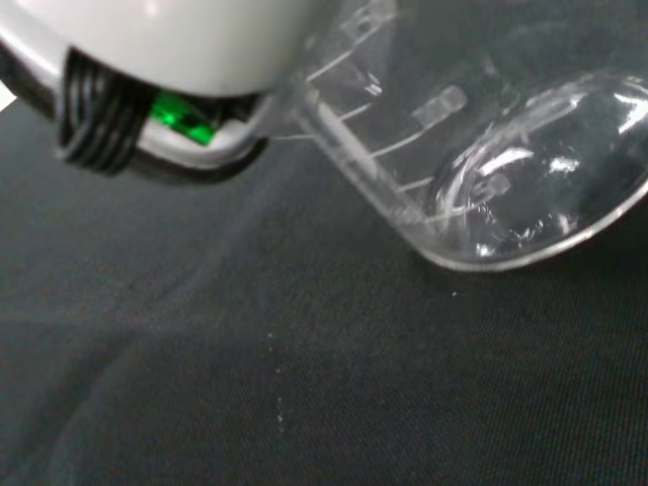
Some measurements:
<question>Which is more close to camera, the surface at (63, 249) or the surface at (54, 466)?
[A] the surface at (54, 466)
[B] the surface at (63, 249)</question>
<answer>[A] the surface at (54, 466)</answer>
<question>Which is more close to camera, the surface at (166, 372) or the surface at (135, 250)?
[A] the surface at (135, 250)
[B] the surface at (166, 372)</question>
<answer>[B] the surface at (166, 372)</answer>
<question>Which is more close to camera, the surface at (235, 381) or the surface at (108, 282)?
[A] the surface at (235, 381)
[B] the surface at (108, 282)</question>
<answer>[A] the surface at (235, 381)</answer>
<question>What is the depth value of the surface at (25, 229)?
[A] 58 millimetres
[B] 101 millimetres
[C] 301 millimetres
[D] 174 millimetres</question>
<answer>[C] 301 millimetres</answer>
